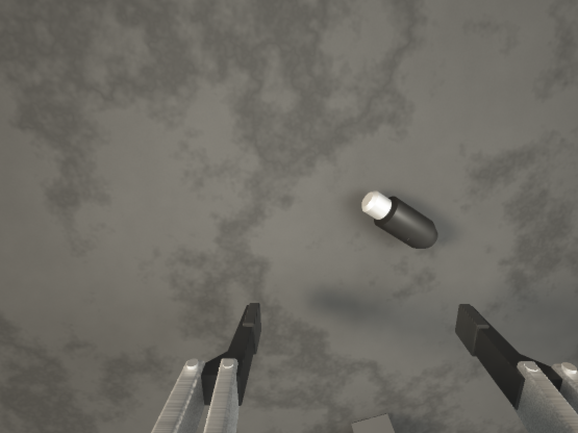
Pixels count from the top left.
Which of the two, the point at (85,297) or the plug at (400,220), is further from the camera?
the point at (85,297)
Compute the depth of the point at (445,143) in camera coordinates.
179 millimeters
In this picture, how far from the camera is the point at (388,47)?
159 millimeters
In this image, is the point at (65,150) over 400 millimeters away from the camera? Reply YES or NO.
NO
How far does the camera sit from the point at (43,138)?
164 millimeters
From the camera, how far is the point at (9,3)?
144 millimeters
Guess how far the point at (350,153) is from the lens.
177 millimeters
